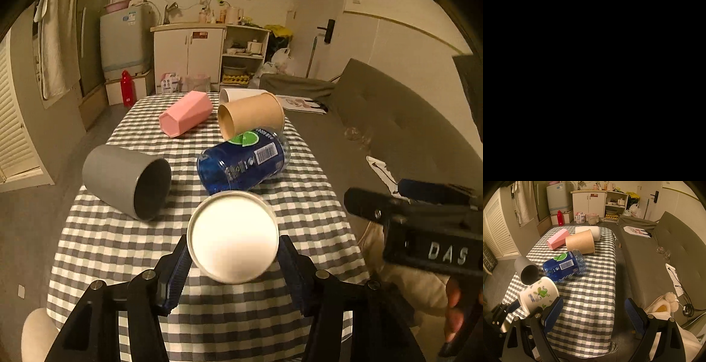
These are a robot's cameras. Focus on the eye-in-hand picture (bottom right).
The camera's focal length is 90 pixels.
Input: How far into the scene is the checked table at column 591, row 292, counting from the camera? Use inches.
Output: 8.7 inches
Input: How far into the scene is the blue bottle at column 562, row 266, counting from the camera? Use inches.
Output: 7.9 inches
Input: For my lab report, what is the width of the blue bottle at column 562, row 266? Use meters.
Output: 0.063 meters
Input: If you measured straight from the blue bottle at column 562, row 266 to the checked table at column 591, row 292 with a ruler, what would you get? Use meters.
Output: 0.099 meters
